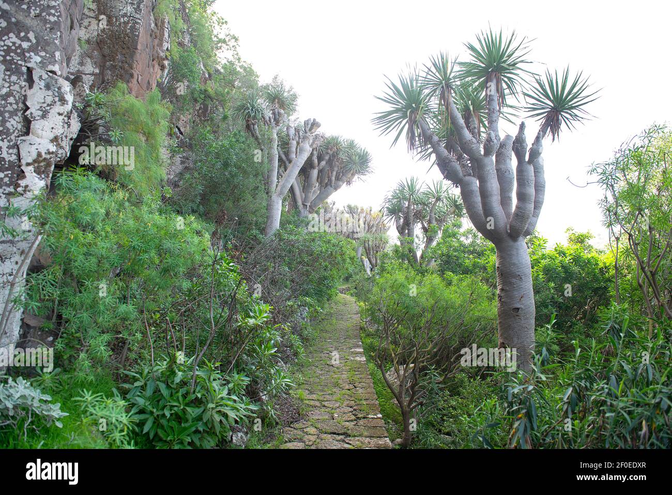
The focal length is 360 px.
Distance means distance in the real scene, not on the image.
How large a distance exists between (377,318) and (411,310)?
1.37 m

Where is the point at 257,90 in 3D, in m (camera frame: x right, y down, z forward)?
(-3.12, -6.23, 14.26)

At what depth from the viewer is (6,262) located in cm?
352

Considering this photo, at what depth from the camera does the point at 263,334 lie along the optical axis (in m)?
4.79

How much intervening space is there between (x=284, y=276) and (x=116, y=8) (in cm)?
581

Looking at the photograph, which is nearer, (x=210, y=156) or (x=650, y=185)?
(x=650, y=185)

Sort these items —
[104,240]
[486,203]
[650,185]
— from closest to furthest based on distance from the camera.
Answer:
[104,240]
[650,185]
[486,203]

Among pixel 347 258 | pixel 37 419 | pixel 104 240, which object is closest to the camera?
pixel 37 419

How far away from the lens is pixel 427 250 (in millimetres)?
12266

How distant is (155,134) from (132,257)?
3225 mm

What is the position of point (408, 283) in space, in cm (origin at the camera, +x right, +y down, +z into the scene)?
(164, 82, 813)

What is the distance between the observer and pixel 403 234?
15.2m

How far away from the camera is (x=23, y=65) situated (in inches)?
149

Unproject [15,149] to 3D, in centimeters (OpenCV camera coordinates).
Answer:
(-327, -100, 368)

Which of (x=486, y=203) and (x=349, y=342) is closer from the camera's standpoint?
(x=486, y=203)

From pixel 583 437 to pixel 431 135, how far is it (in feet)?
20.5

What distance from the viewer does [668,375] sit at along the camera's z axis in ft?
8.87

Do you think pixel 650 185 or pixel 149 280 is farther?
pixel 650 185

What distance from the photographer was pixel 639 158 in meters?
4.01

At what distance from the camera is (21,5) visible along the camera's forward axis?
12.6 feet

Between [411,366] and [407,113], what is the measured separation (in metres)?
5.65

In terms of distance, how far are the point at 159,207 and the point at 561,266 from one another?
30.3 feet

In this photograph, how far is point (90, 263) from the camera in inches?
127
